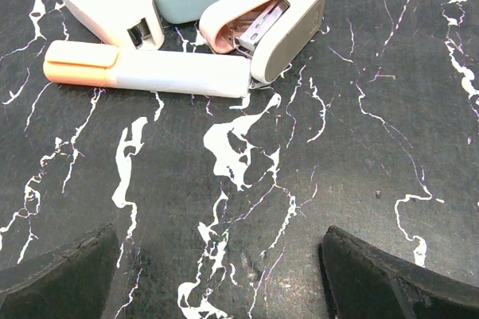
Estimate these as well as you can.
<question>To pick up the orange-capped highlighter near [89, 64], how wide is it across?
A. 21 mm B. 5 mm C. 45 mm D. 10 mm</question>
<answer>A.</answer>
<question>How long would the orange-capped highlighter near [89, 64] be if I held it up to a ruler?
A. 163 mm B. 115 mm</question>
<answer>B.</answer>
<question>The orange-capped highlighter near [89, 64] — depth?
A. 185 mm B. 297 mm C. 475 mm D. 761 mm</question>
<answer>A.</answer>
